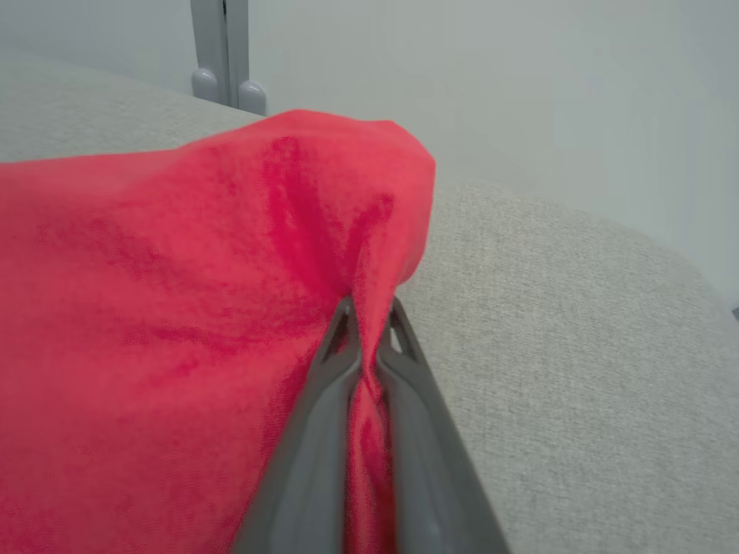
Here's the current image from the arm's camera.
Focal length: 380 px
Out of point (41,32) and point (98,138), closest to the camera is point (98,138).
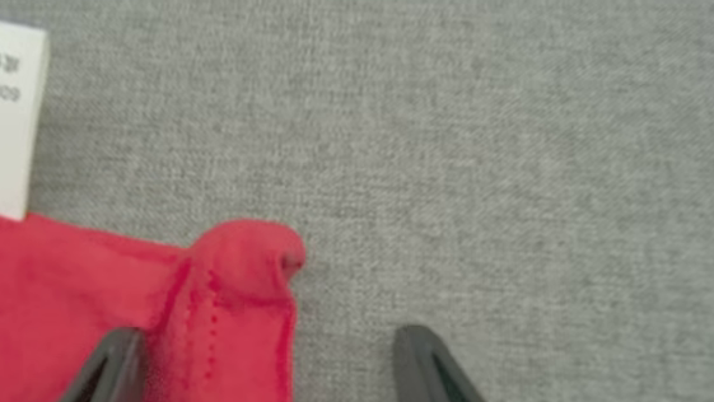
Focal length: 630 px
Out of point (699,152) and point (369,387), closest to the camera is point (369,387).
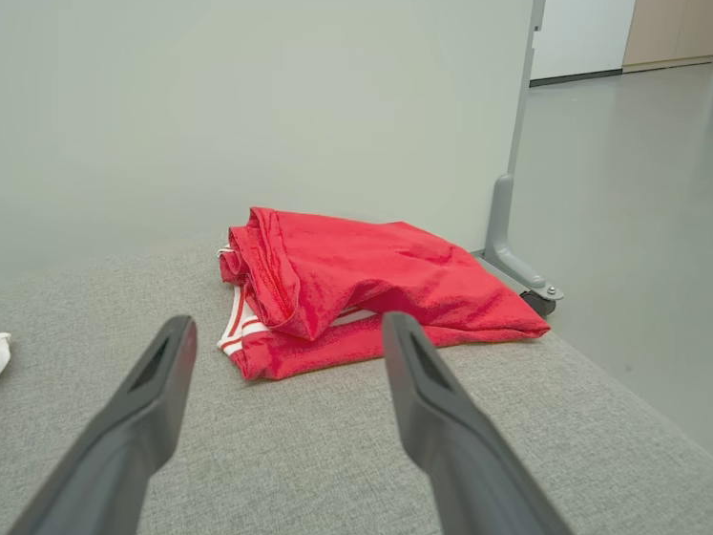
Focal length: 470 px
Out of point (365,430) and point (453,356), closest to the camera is point (365,430).
